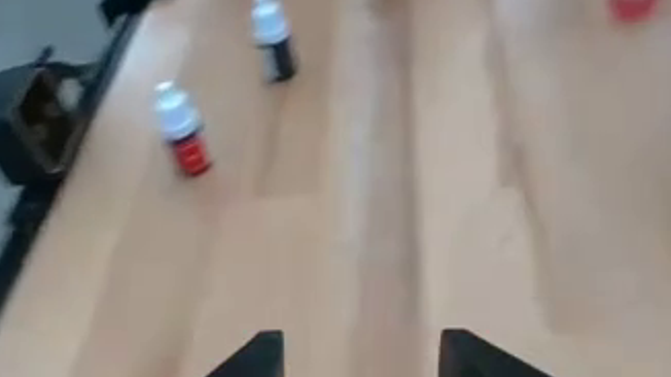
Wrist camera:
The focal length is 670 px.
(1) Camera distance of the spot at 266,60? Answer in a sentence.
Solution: That's 0.376 m.
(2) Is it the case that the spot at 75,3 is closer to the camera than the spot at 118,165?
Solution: No
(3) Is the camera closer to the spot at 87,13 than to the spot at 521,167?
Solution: No
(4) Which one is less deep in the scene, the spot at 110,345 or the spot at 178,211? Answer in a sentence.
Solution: The spot at 110,345 is nearer.
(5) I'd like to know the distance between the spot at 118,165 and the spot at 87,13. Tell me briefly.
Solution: Just about 2.346 m.
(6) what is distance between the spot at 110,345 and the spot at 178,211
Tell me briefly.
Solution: Just about 0.077 m.
